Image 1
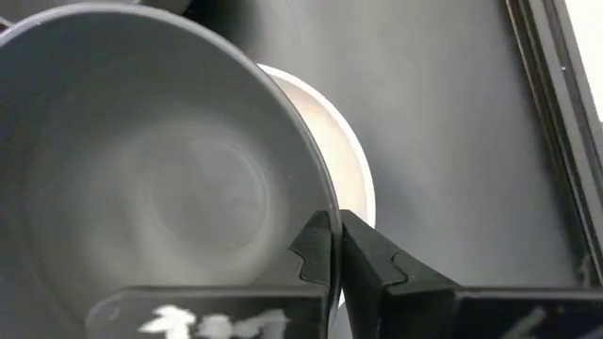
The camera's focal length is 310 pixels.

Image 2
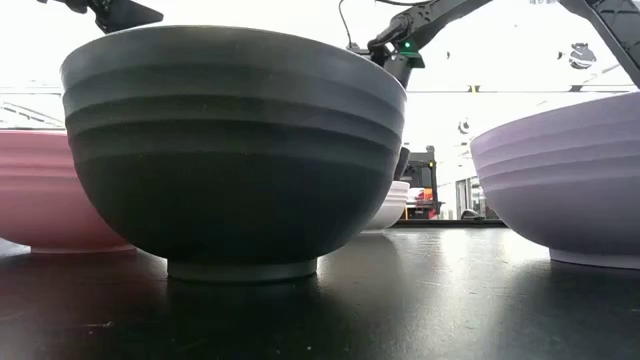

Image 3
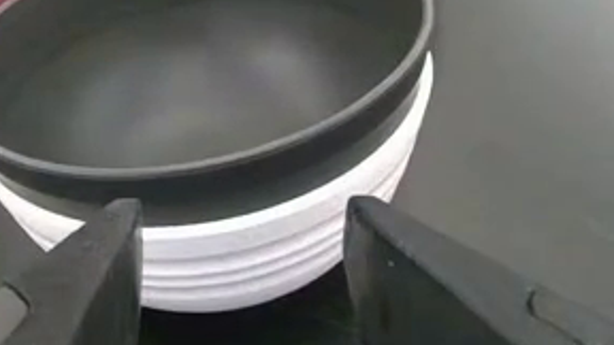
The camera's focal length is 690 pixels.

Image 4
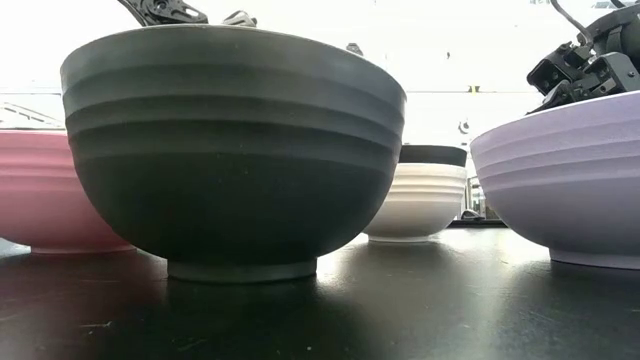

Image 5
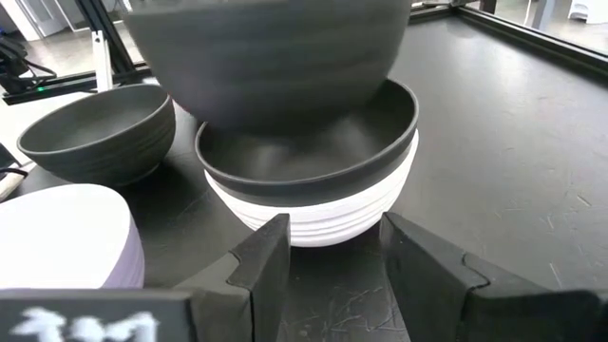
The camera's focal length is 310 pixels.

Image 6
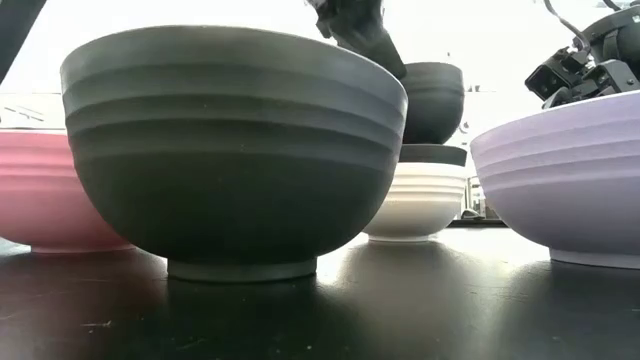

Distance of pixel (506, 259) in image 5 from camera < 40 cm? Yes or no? yes
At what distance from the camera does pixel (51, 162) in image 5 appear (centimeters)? 28.0 cm
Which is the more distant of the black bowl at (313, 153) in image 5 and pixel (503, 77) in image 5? pixel (503, 77) in image 5
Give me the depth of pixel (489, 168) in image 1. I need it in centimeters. 20.9 cm
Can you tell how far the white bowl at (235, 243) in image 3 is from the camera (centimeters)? 18.4 cm
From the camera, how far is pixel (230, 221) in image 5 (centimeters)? 27.9 cm
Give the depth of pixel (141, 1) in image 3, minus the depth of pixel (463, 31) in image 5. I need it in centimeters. -29.3 cm
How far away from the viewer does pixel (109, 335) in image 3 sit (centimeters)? 7.8 cm
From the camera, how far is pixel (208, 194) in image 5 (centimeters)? 31.6 cm
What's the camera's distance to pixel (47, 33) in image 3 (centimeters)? 25.5 cm
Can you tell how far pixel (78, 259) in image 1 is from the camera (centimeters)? 14.7 cm
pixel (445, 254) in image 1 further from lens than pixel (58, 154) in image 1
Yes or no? yes
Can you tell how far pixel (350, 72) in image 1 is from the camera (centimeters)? 21.8 cm
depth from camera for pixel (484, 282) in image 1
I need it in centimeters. 21.1 cm
